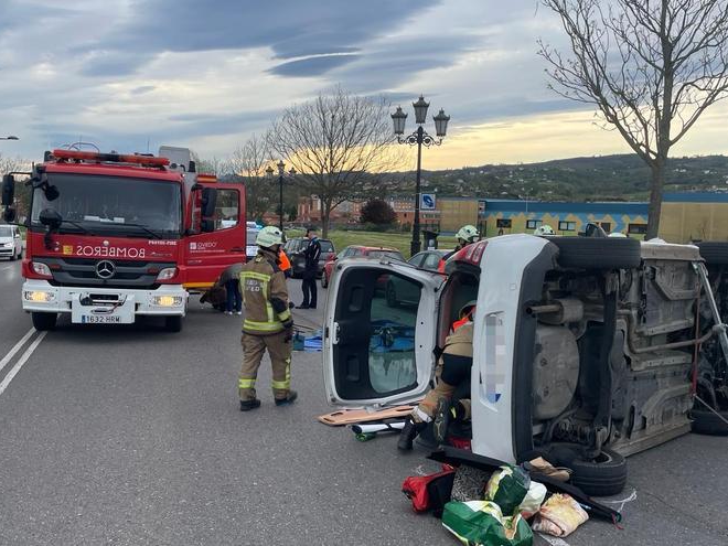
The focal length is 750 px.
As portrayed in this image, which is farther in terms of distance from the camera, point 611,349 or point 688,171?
point 688,171

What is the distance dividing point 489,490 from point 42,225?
26.8 feet

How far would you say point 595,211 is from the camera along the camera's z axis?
52.3m

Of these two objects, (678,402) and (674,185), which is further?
(674,185)

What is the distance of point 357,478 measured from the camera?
520cm

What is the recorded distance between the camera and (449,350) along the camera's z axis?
5.30 metres

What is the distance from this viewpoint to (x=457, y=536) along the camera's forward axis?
4146 millimetres

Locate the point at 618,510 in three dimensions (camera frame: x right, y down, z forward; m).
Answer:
(1.58, 1.48, 4.75)

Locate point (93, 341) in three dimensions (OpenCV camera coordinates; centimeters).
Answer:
(-405, 102, 1097)

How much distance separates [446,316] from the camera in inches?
237

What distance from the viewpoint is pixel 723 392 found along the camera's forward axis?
6.95m

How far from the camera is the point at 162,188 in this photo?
10.9m

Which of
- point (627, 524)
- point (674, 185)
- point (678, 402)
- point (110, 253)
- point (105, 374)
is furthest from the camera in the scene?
point (674, 185)

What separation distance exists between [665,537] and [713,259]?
3075mm

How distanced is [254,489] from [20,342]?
7.18 meters

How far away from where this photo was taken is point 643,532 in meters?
4.39

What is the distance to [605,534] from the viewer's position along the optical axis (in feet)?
14.3

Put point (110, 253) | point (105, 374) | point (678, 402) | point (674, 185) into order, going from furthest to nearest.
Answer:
point (674, 185)
point (110, 253)
point (105, 374)
point (678, 402)

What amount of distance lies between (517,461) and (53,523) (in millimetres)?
2783

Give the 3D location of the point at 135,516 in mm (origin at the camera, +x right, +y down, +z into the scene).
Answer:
(-1348, 1437, 4336)

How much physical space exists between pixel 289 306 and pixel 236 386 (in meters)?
1.43

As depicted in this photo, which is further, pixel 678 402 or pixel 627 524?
pixel 678 402

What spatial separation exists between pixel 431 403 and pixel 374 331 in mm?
1326
